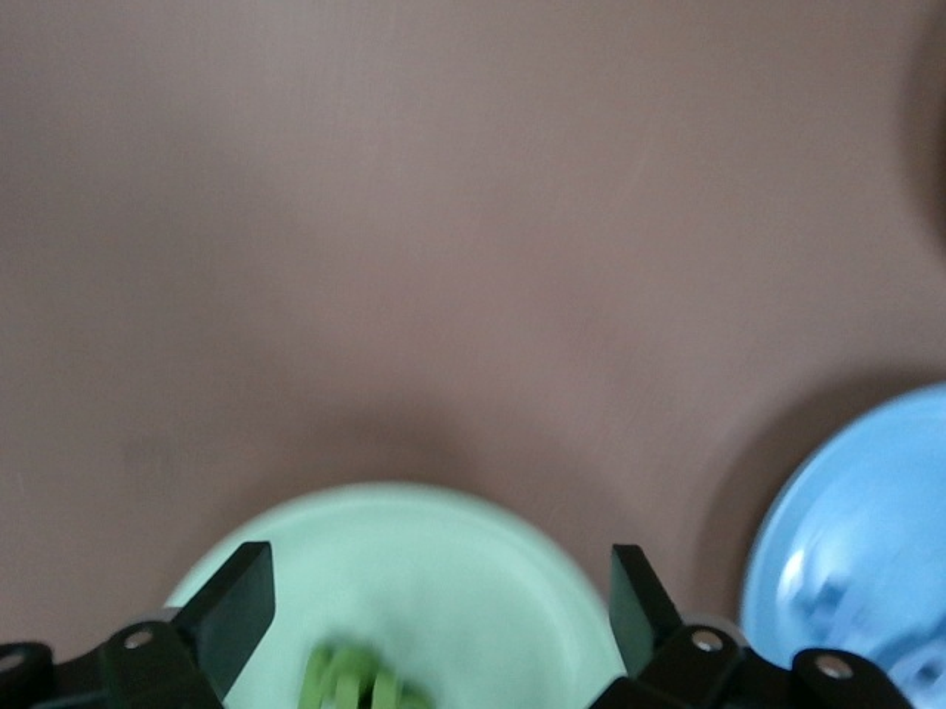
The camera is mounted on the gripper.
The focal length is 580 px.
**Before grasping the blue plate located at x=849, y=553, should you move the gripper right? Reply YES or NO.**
YES

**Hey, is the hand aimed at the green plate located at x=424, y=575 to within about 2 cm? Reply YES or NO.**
NO

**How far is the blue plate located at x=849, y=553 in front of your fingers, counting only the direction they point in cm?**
Along the tool axis, the blue plate located at x=849, y=553 sits beyond the tool tip by 8.1 cm.

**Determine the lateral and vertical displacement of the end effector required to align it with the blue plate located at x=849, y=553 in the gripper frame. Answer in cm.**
The sideways and vertical offset from the gripper's axis to the blue plate located at x=849, y=553 is 17.2 cm to the right and 2.9 cm down.

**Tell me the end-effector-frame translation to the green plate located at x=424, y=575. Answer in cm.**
The hand-frame displacement from the fingertips to the green plate located at x=424, y=575 is 1.2 cm to the left, 3.5 cm down and 7.4 cm forward.

